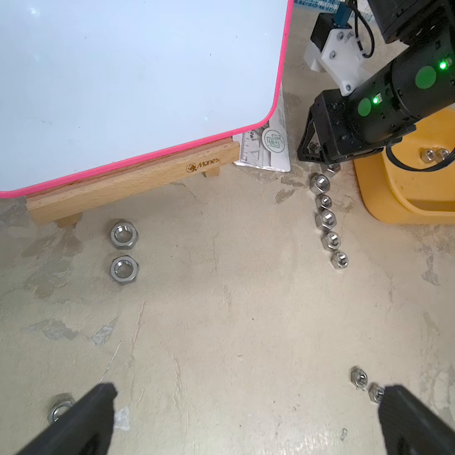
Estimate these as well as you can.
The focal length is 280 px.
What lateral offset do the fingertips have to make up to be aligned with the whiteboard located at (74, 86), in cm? The lateral move that lines the hand up with the whiteboard located at (74, 86) is 12.3 cm to the left.
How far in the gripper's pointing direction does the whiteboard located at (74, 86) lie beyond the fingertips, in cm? Projected onto the approach axis, the distance from the fingertips to the whiteboard located at (74, 86) comes to 15.1 cm.
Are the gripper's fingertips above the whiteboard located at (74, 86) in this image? No.
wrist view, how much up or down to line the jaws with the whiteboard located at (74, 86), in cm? The up/down offset of the whiteboard located at (74, 86) from the tool axis, in the tool frame, is 9.1 cm up.
